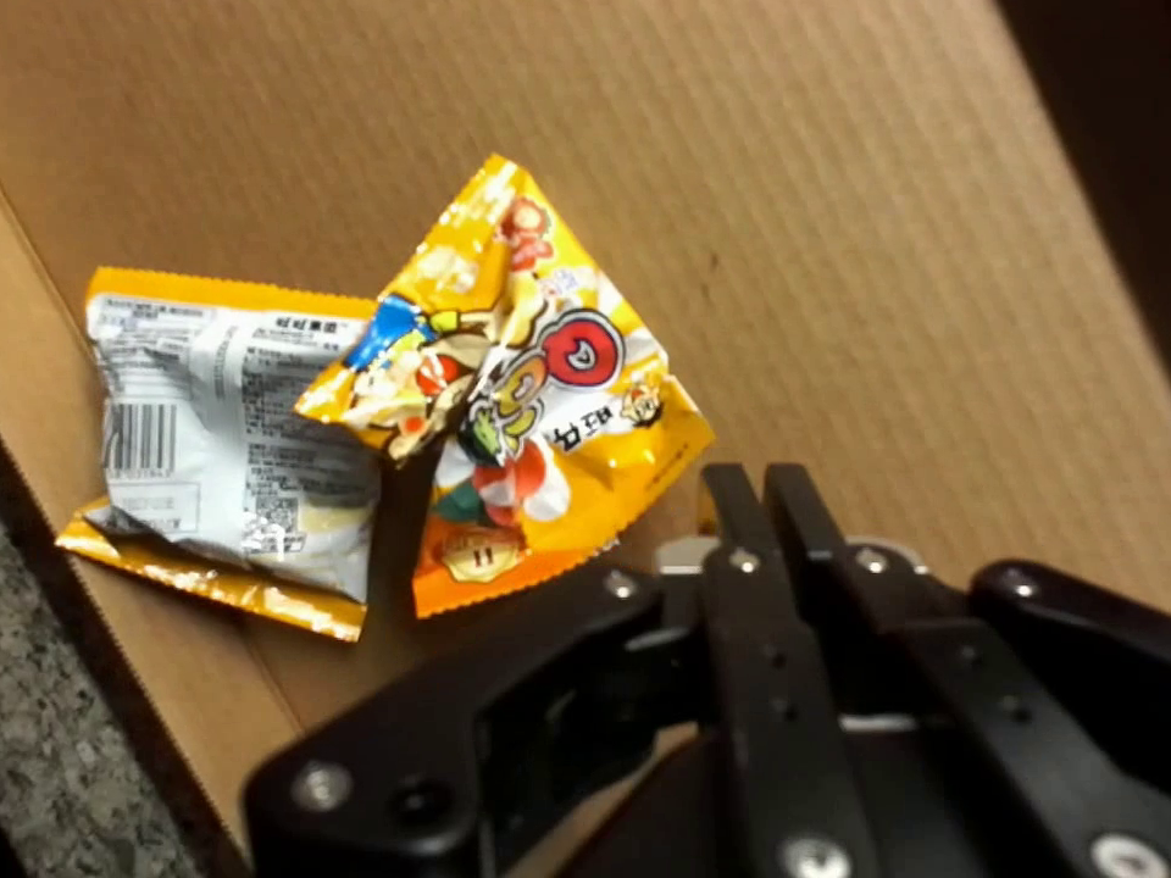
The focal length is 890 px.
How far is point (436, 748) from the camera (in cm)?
9.0
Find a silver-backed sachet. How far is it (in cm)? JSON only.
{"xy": [227, 440], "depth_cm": 25.7}
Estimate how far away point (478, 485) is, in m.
0.225
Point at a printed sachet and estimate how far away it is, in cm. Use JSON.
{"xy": [555, 415], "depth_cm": 22.0}
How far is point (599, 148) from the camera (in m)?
0.245
